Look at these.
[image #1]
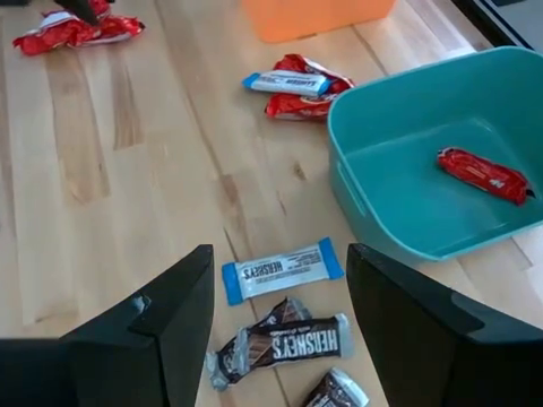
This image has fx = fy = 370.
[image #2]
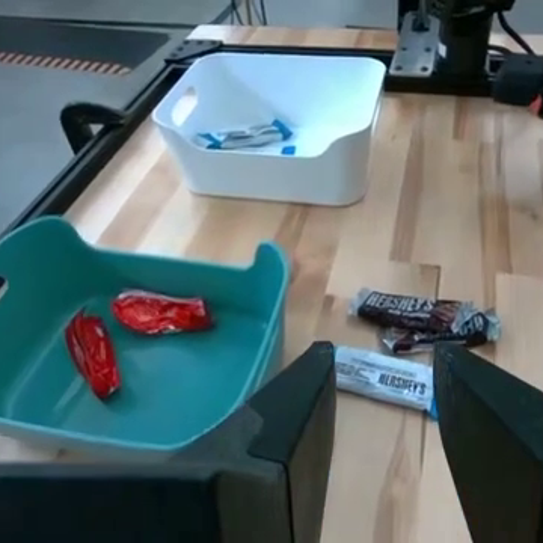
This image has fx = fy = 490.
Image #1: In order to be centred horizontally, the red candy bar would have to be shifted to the left.
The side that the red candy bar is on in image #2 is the left.
